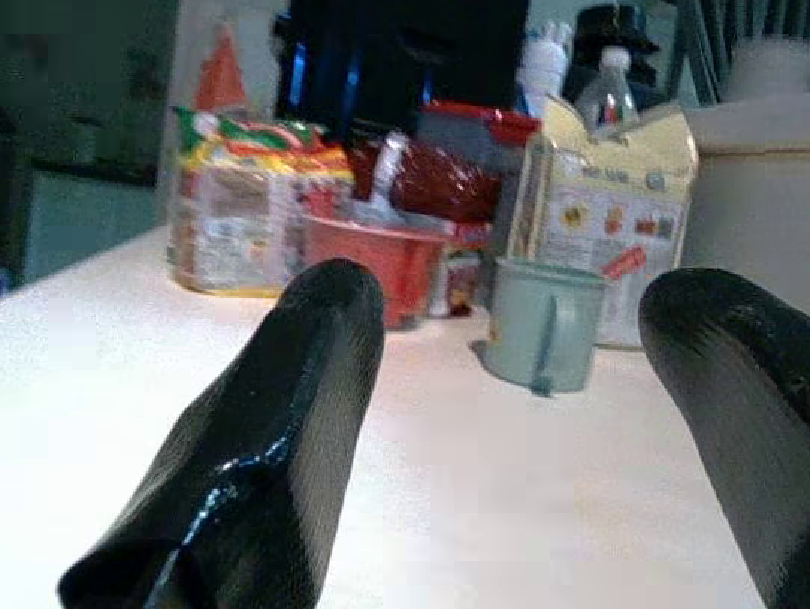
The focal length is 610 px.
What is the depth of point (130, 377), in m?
0.303
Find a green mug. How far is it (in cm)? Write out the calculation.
Location: (546, 305)
Opposite edges: (491, 320), (596, 338)
Size in the image = sqrt((596 - 491)^2 + (338 - 320)^2) = 107 px
True size ≈ 7.5 cm
Distance from the camera = focal length * true size / size in the image = 610 * 7.5 / 107 = 42.8 cm
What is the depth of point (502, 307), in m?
0.428
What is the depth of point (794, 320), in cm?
7.4
